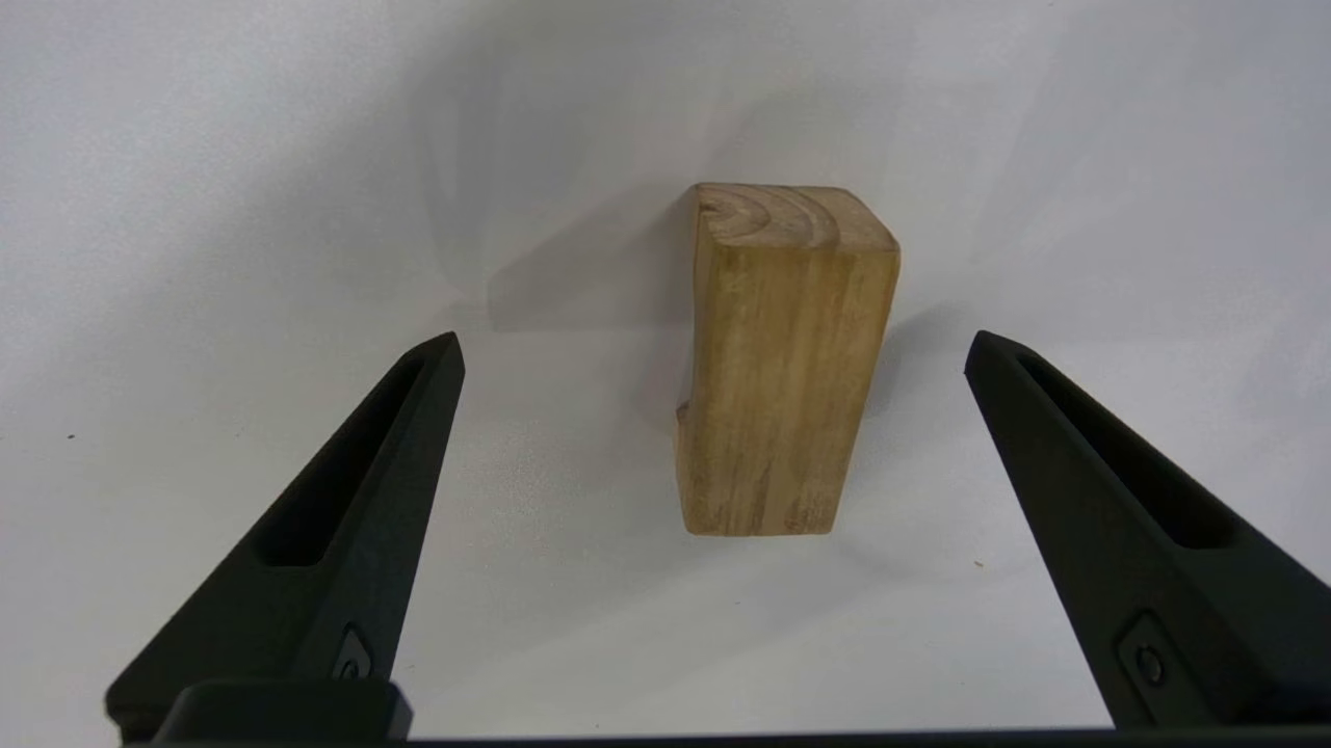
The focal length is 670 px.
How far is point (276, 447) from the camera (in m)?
0.151
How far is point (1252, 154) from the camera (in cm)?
12.6
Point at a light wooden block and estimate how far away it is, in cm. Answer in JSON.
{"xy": [797, 256], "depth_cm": 9.8}
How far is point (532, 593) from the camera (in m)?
0.182
